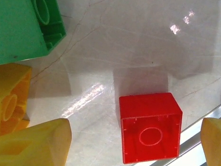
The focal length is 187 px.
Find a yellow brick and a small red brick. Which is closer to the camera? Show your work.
Yellow brick: at (4, 95), depth ≈ 7.4 cm
Small red brick: at (150, 126), depth ≈ 10.5 cm
Comparison: 7.4 < 10.5
Answer: yellow brick
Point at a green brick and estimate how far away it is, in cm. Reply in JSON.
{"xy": [18, 14], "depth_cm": 6.2}
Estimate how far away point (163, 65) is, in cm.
11.0
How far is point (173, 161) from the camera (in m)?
0.14
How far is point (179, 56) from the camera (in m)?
0.11
